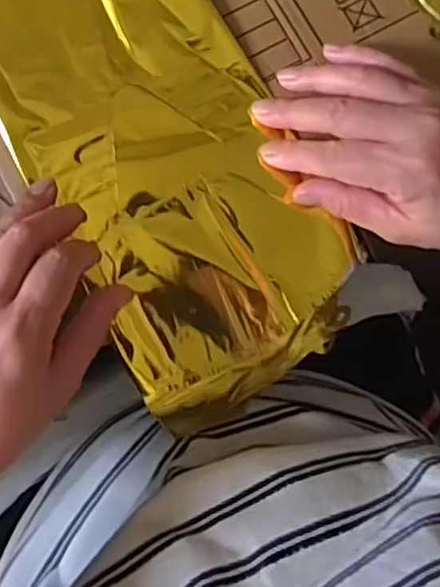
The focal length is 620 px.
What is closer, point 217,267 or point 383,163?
point 383,163

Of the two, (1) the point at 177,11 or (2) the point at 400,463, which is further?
(2) the point at 400,463

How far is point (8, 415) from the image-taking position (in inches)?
11.52

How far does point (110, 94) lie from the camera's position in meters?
0.338

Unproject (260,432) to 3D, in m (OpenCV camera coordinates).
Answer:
(0.022, 0.081, 0.437)

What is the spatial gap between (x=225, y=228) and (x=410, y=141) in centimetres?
10.8

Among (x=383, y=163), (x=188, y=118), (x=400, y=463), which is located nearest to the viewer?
(x=383, y=163)

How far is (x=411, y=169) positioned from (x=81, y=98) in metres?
0.180

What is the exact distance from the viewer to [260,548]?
367 mm

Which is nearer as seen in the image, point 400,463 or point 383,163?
point 383,163

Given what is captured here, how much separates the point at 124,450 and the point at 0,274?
0.691 feet

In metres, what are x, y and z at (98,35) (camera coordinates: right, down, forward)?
(-0.070, -0.150, 0.333)

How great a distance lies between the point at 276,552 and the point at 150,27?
287mm

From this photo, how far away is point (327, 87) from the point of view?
1.095 ft

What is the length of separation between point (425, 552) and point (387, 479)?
4.08 inches

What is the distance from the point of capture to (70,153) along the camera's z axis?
33.6 centimetres

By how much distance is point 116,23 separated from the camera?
13.17 inches

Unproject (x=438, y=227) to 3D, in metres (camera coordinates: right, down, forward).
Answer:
(0.107, -0.036, 0.325)

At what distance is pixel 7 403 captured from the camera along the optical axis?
28.6cm

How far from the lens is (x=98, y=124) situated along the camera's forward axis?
1.104 ft

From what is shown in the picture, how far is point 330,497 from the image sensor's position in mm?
390

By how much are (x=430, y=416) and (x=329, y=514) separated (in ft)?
0.694

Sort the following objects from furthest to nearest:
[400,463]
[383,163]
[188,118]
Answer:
[400,463]
[188,118]
[383,163]
